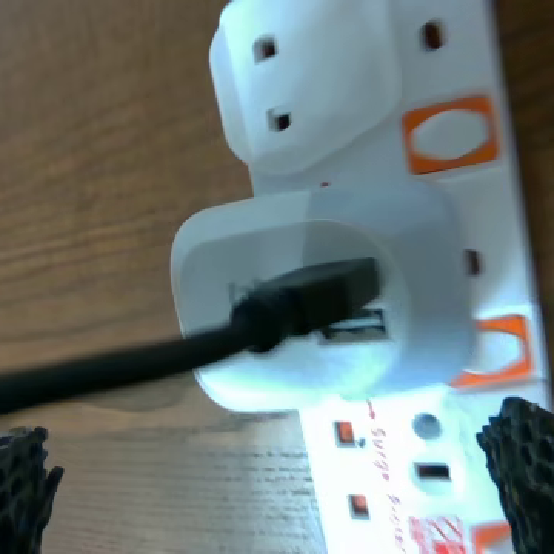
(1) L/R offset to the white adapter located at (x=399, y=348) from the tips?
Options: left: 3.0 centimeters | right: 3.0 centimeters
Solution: right: 3.0 centimeters
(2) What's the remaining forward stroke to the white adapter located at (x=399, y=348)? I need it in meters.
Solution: 0.012 meters.
